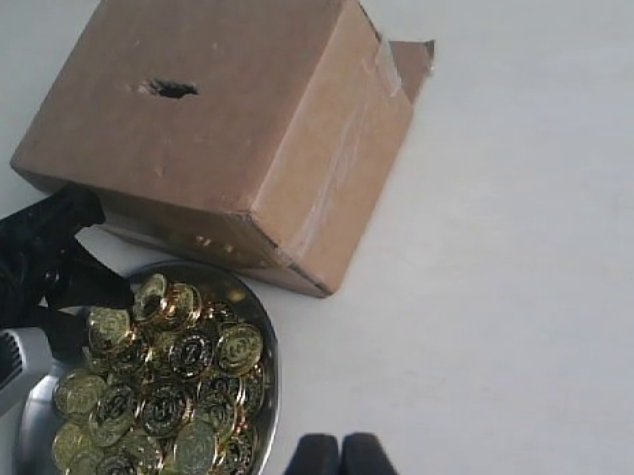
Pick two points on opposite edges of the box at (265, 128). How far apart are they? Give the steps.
Actual span ≈ 21.7 cm
Edge pixels: (75, 46), (384, 179)
Span in pixels = sqrt((384 - 75)^2 + (179 - 46)^2) = 336 px
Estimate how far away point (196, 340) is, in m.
0.430
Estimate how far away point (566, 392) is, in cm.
33.8
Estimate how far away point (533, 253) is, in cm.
37.4
